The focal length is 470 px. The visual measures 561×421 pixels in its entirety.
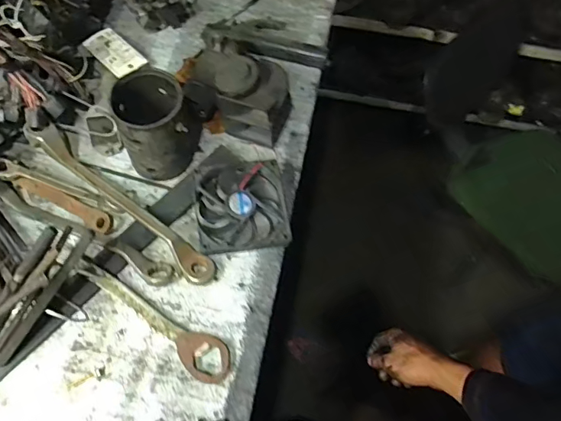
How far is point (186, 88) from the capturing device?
66.6 centimetres

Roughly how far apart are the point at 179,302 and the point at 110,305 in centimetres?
8.7

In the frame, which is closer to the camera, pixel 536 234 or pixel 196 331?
pixel 196 331

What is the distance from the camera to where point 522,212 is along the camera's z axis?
1414 mm

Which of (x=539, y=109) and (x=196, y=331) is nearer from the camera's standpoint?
(x=196, y=331)

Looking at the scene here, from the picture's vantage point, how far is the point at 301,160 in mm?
695

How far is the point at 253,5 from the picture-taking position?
827 mm

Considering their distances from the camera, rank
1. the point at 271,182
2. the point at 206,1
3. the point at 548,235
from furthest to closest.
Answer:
the point at 548,235 → the point at 206,1 → the point at 271,182

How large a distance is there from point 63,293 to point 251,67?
0.383 meters

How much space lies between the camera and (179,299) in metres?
0.594

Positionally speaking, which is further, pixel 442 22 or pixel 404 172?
pixel 404 172

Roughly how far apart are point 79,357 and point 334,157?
1410mm

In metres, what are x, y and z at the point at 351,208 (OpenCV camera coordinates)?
(0.268, -0.009, 1.842)

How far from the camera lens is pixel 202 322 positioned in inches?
22.80

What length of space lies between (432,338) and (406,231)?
0.394 meters

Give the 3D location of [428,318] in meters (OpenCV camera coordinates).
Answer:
(0.525, 0.386, 1.744)

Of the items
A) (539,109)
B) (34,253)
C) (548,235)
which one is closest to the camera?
(34,253)

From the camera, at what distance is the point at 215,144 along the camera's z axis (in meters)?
0.685

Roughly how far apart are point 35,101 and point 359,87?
5.289 ft

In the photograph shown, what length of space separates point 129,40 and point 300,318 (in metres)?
0.909

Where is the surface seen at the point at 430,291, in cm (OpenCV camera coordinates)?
(52.4, 28.5, 171.4)

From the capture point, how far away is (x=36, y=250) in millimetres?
482

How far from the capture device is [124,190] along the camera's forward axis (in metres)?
0.648
